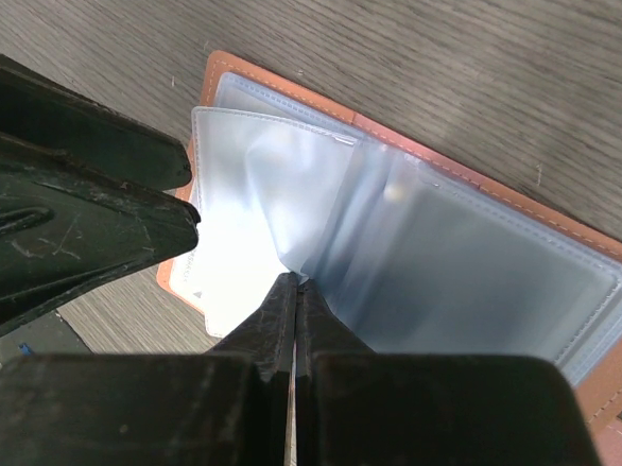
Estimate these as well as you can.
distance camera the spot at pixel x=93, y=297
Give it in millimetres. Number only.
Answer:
232
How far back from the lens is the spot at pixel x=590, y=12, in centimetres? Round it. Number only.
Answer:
9
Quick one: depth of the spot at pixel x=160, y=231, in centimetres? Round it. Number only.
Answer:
11
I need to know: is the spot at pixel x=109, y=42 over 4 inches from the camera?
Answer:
Yes.
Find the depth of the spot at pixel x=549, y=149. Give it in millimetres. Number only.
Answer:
105
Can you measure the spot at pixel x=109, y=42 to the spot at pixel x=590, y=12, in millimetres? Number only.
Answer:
177
